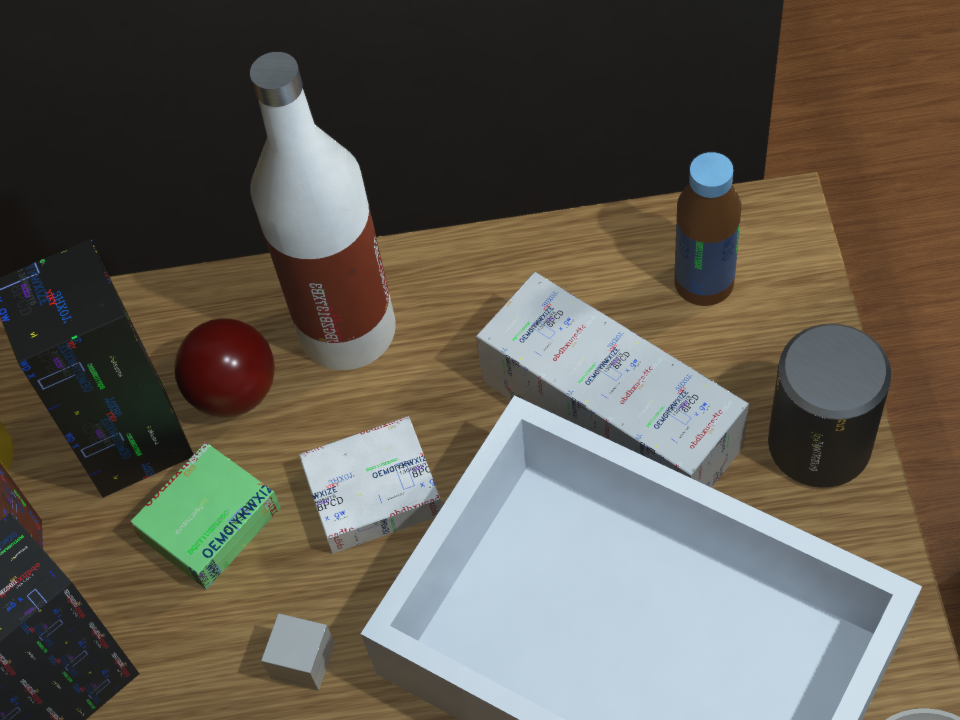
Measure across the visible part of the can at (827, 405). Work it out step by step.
True size ≈ 7.2 cm
Edges: (774, 392), (880, 418)
Size in pixels = sqrt((880 - 774)^2 + (418 - 392)^2) = 109 px
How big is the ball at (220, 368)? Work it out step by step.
True size ≈ 7.2 cm
Edges: (174, 368), (274, 368)
Size in pixels = 274 - 174 = 100 px
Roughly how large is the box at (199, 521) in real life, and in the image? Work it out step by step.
True size ≈ 8.3 cm
Edges: (166, 558), (244, 471)
Size in pixels = sqrt((244 - 166)^2 + (558 - 471)^2) = 117 px
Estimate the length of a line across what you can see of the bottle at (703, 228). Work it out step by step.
True size ≈ 4.5 cm
Edges: (676, 227), (739, 230)
Size in pixels = sqrt((739 - 676)^2 + (230 - 227)^2) = 63 px
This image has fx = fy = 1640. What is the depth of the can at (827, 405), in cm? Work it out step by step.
Distance from the camera = focal length * true size / size in pixels = 1640 * 7.2 / 109 = 108.3 cm
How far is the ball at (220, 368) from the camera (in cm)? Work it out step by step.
Distance from the camera = focal length * true size / size in pixels = 1640 * 7.2 / 100 = 118.1 cm
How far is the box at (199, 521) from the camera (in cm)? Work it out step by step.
Distance from the camera = focal length * true size / size in pixels = 1640 * 8.3 / 117 = 116.3 cm
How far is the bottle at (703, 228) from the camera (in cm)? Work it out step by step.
Distance from the camera = focal length * true size / size in pixels = 1640 * 4.5 / 63 = 117.1 cm
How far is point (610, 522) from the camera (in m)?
1.164
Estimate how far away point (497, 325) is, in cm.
118.1
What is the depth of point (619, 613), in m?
1.128
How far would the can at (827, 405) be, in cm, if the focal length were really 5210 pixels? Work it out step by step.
Distance from the camera = focal length * true size / size in pixels = 5210 * 7.2 / 109 = 344.1 cm
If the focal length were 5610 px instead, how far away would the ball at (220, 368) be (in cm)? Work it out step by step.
Distance from the camera = focal length * true size / size in pixels = 5610 * 7.2 / 100 = 403.9 cm
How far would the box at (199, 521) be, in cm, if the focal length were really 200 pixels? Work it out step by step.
Distance from the camera = focal length * true size / size in pixels = 200 * 8.3 / 117 = 14.2 cm
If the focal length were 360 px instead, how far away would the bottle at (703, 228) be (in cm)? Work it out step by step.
Distance from the camera = focal length * true size / size in pixels = 360 * 4.5 / 63 = 25.7 cm
